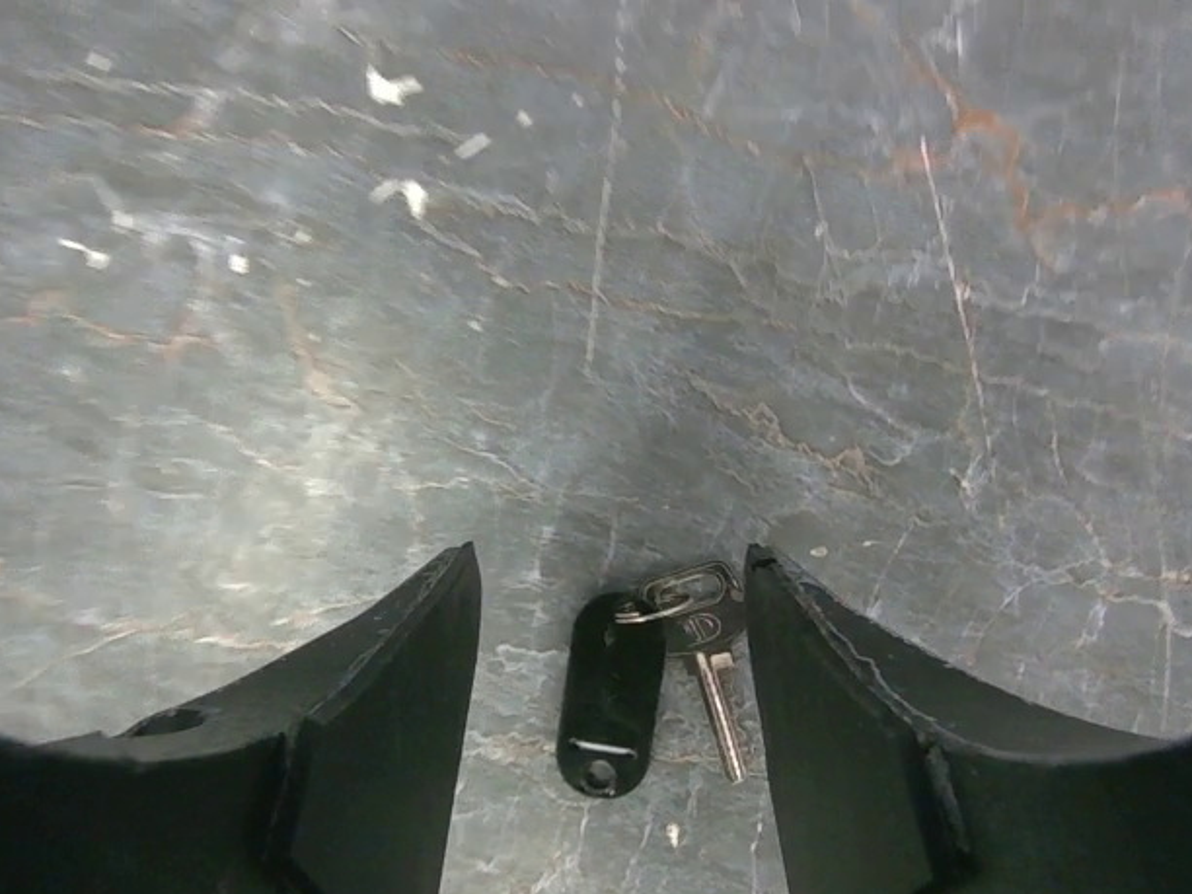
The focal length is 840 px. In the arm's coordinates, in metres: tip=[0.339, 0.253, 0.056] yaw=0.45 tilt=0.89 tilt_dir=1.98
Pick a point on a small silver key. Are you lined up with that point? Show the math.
Small silver key: at (700, 595)
Going straight down, the gripper lands at: (603, 543)
Gap right in the image ≈ 0.022 m
Gap up in the image ≈ -0.012 m
Image right, in the arm's axes = (cos(yaw), sin(yaw)) = (cos(0.45), sin(0.45)) = (0.900, 0.435)
Image up, in the arm's axes = (-sin(yaw), cos(yaw)) = (-0.435, 0.900)
Move = gap right · image right + gap up · image up = 0.022 · (0.900, 0.435) + (-0.012) · (-0.435, 0.900) = (0.025, -0.001) m
Target = tip + move = (0.339, 0.253) + (0.025, -0.001) = (0.364, 0.252) m
Length of the move = √(0.025² + (-0.001)²) = 0.025 m
Lined up (within 0.02 m)? 0.025 ≥ 0.02, so no
